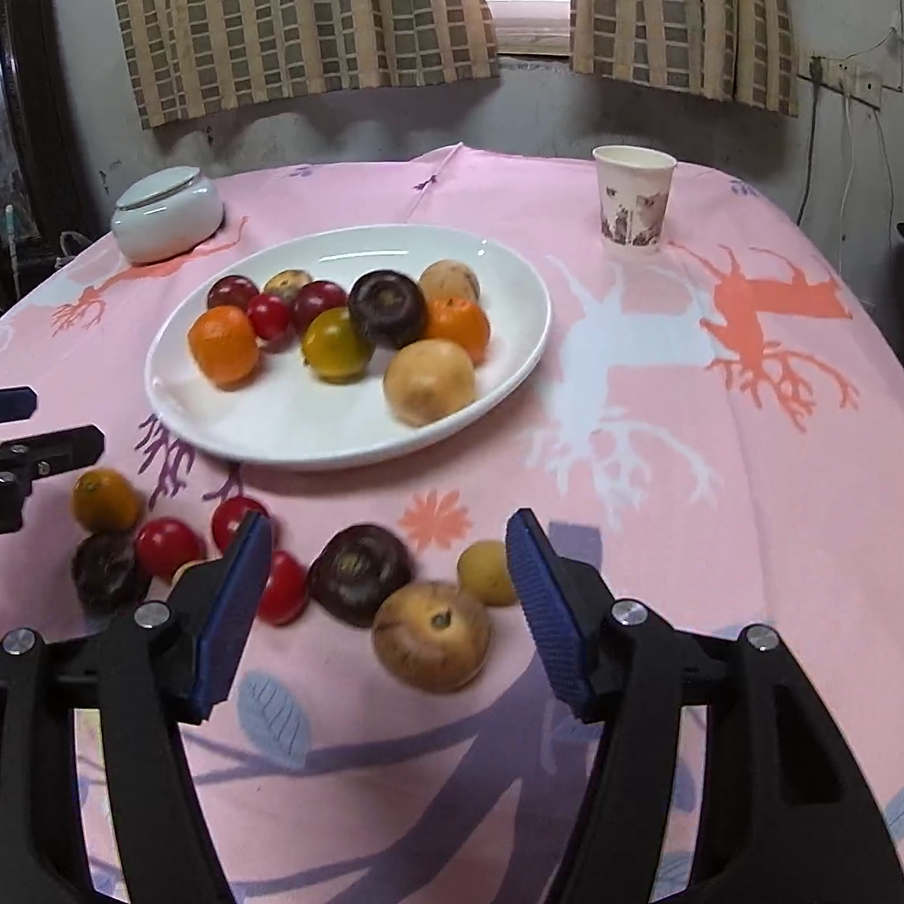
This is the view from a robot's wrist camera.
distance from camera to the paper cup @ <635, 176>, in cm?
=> 30.5 cm.
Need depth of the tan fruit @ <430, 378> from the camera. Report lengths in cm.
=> 22.1 cm.
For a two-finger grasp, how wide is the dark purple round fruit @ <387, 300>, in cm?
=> 3.9 cm.
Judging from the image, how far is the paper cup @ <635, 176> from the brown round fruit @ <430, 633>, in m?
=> 0.339 m.
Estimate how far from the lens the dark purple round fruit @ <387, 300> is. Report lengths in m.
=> 0.243 m.
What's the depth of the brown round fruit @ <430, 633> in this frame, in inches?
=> 5.6 in.
